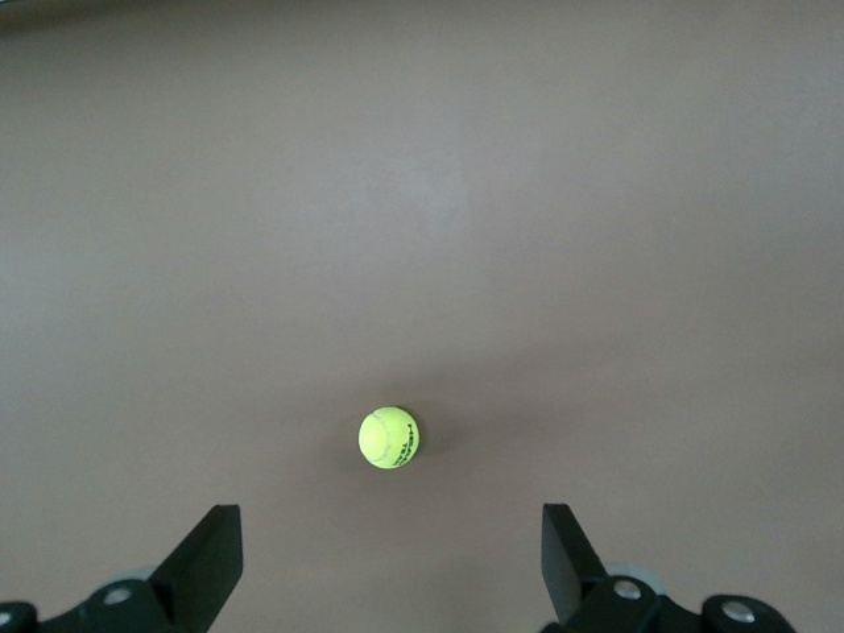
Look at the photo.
Before I pick it up, is the ball seen at (389, 439) wider than 3 cm?
1: Yes 2: No
1: Yes
Looking at this photo, what's the depth of the ball seen at (389, 439)?
1: 10 cm 2: 54 cm 3: 31 cm 4: 18 cm
2: 54 cm
